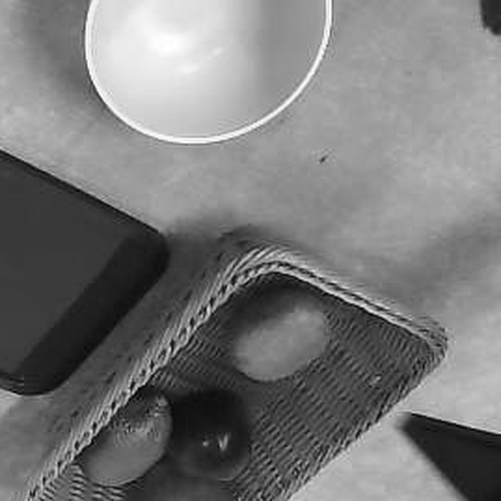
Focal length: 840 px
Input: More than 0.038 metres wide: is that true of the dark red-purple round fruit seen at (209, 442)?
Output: yes
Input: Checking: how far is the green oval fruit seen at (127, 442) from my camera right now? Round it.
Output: It's about 0.56 metres away.
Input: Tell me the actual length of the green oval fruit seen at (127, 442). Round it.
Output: I'd put the green oval fruit seen at (127, 442) at 0.07 metres.
